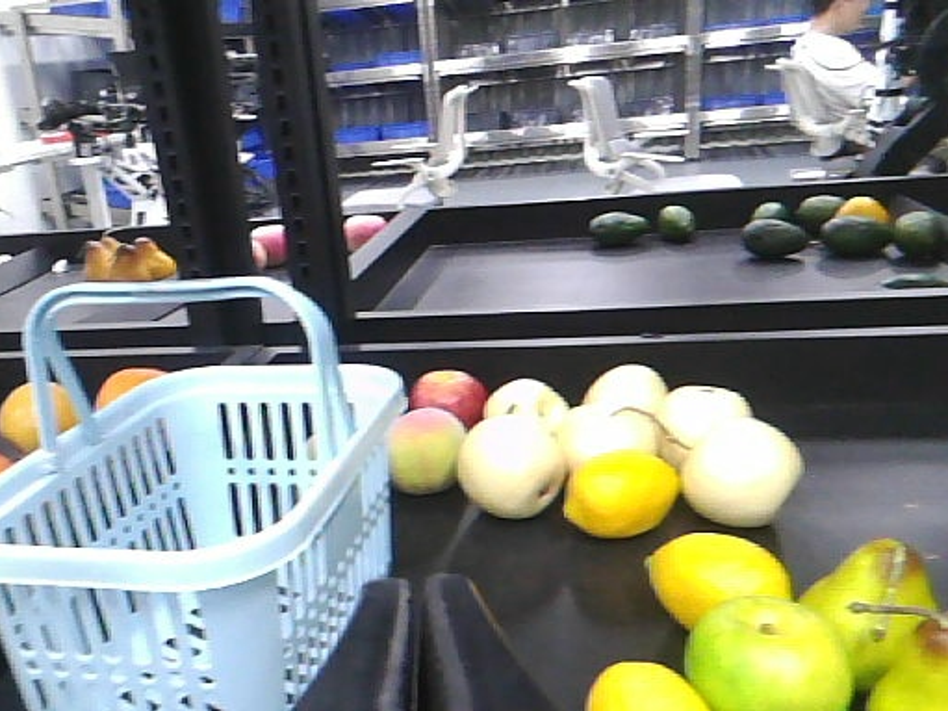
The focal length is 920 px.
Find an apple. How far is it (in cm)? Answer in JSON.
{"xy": [767, 659], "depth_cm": 45.1}
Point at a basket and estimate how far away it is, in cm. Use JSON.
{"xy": [173, 557], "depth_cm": 41.4}
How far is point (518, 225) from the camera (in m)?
1.722
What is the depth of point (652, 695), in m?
0.456
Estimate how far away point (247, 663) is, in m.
0.454
